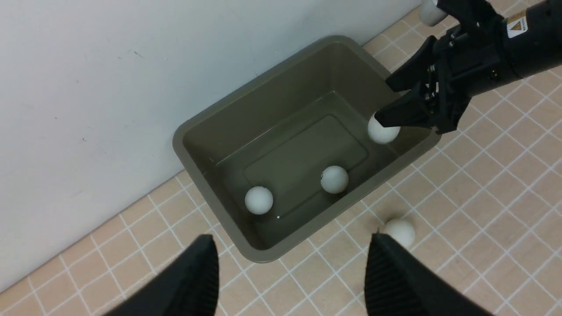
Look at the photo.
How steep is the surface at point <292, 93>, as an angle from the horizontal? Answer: 79°
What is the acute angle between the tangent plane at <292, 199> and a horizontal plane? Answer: 0°
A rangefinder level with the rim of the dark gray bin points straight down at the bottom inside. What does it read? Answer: 9.0 cm
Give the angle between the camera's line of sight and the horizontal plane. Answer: 62°
